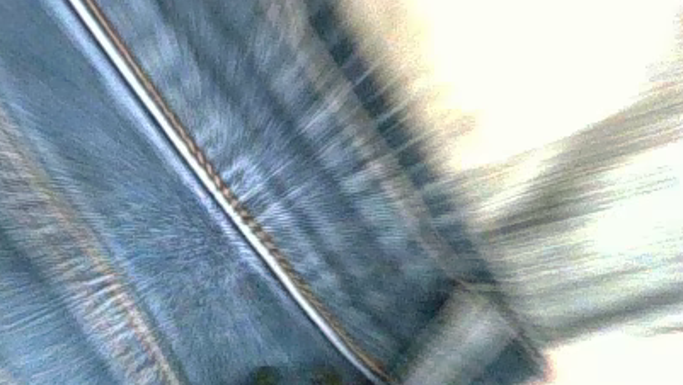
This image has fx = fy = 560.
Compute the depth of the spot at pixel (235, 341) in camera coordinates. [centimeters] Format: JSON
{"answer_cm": 14.2}
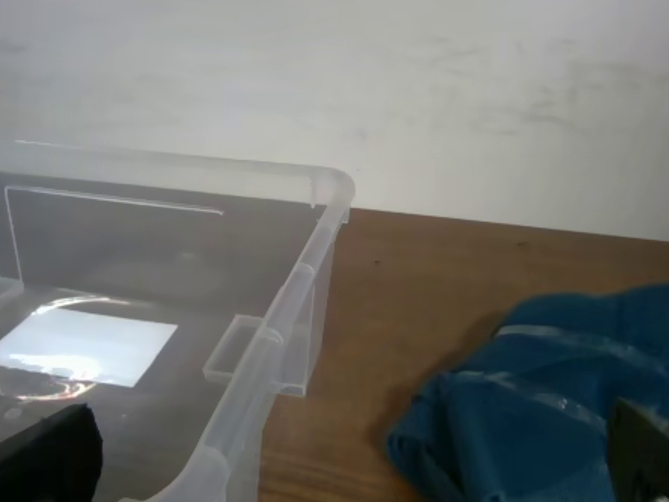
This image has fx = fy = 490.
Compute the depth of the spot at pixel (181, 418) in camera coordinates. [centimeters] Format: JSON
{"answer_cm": 31.5}
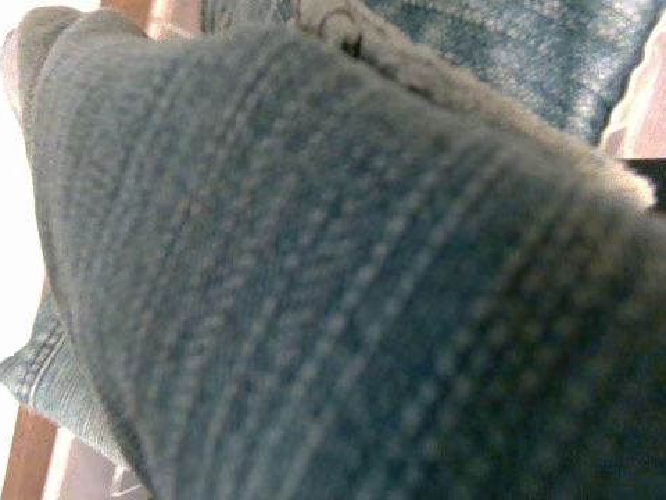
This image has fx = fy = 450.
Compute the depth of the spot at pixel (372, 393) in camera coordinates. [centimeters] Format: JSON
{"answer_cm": 4.8}
